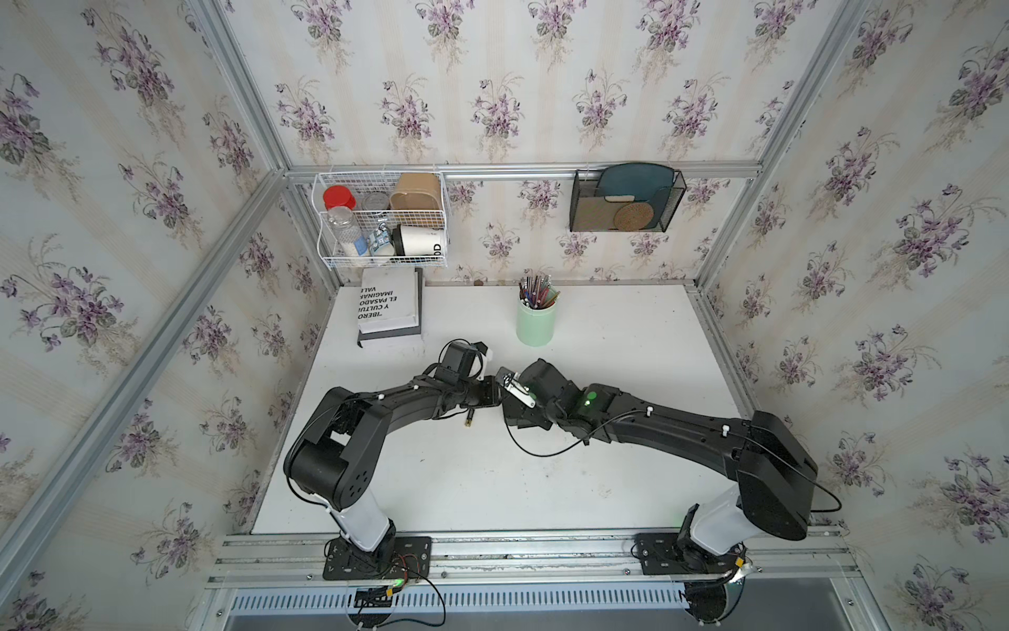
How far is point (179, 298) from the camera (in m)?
0.663
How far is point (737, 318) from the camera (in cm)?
110.7
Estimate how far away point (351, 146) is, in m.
0.946
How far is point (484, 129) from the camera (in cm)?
92.1
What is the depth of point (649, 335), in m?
1.095
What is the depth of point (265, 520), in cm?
79.7
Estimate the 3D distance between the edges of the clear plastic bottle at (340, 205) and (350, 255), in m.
0.117
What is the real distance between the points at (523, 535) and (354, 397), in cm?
48.2
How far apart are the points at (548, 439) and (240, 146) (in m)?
0.945
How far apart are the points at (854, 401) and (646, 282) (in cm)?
63.2
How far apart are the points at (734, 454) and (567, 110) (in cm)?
78.9
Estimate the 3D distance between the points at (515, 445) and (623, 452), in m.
0.381
